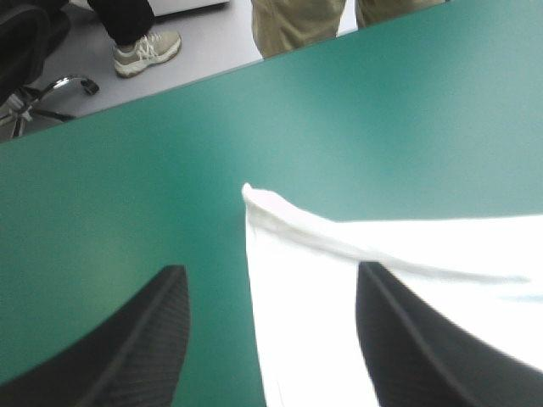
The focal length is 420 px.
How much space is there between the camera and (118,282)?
0.362 m

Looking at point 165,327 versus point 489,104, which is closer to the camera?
point 165,327

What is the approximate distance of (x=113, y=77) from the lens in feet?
5.821

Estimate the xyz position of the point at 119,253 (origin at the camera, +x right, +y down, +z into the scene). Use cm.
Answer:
(-13.3, 6.4, 37.7)

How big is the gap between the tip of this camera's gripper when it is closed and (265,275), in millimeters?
224

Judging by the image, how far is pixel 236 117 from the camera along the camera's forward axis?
17.30 inches

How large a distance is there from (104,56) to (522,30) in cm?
177.8

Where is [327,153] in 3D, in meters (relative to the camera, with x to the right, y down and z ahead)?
(0.056, -0.028, 0.393)

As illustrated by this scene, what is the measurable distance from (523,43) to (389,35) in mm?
131

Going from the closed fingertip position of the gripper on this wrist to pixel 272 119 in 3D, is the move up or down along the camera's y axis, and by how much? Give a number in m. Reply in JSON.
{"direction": "up", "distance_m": 0.096}

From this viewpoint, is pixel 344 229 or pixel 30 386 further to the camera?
pixel 344 229

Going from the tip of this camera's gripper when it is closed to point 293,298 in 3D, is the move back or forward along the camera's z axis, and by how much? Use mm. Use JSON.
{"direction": "forward", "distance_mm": 205}

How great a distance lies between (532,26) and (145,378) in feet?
1.628

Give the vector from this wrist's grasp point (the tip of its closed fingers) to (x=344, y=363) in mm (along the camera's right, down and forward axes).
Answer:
(51, 95, 175)

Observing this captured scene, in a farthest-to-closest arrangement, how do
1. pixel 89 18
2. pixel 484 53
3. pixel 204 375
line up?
pixel 89 18 > pixel 484 53 > pixel 204 375

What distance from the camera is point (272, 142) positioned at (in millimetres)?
412

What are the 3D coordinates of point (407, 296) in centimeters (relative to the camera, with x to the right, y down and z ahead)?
(3.1, 2.6, 9.5)

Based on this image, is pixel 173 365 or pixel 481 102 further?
pixel 481 102

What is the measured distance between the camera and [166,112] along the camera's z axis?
463mm

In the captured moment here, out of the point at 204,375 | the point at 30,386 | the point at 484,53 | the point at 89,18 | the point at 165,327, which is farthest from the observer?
the point at 89,18

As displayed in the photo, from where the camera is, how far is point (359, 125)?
40.3 centimetres

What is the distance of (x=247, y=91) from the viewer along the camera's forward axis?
45.6 centimetres

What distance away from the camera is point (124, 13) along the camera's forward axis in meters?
1.578

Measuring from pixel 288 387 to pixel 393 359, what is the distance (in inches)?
9.06

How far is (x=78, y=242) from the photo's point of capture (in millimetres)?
392

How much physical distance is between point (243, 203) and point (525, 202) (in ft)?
0.755

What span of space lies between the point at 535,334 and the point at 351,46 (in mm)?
323
